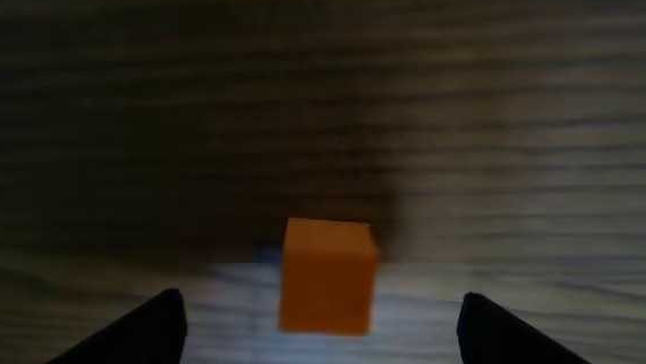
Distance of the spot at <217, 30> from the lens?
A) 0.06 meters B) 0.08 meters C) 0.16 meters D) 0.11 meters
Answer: D) 0.11 meters
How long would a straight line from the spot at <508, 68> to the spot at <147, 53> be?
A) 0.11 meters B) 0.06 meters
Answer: A) 0.11 meters
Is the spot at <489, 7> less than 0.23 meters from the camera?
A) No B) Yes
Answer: B) Yes
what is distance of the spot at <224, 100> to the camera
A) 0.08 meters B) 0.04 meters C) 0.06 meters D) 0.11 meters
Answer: D) 0.11 meters
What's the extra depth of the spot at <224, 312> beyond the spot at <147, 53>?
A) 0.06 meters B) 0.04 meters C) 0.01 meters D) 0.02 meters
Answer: D) 0.02 meters
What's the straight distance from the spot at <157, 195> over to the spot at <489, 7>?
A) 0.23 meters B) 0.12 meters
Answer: B) 0.12 meters
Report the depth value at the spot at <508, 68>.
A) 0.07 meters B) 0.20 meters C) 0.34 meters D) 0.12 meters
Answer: D) 0.12 meters
